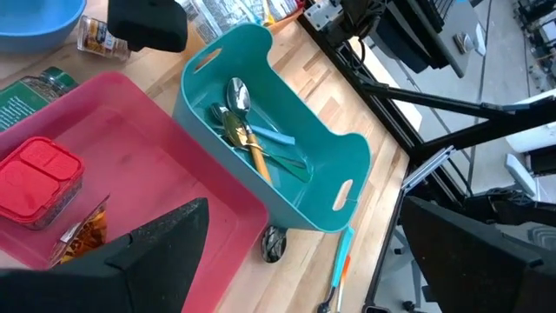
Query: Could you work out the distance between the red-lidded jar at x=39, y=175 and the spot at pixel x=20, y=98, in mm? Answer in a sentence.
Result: The red-lidded jar at x=39, y=175 and the spot at pixel x=20, y=98 are 98 millimetres apart.
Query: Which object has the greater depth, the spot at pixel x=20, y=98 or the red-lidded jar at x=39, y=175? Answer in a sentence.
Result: Comparing the spot at pixel x=20, y=98 with the red-lidded jar at x=39, y=175, the object at greater depth is the spot at pixel x=20, y=98.
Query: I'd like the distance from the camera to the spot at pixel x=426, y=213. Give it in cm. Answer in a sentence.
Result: In camera coordinates, the spot at pixel x=426, y=213 has a depth of 9.1 centimetres.
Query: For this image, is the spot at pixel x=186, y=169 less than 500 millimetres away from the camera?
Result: Yep.
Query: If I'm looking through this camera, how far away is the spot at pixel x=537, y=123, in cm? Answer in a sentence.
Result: Seen from the camera, the spot at pixel x=537, y=123 lies at a depth of 53.1 centimetres.
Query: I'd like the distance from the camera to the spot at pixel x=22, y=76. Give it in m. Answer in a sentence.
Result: The estimated depth of the spot at pixel x=22, y=76 from the camera is 0.309 metres.
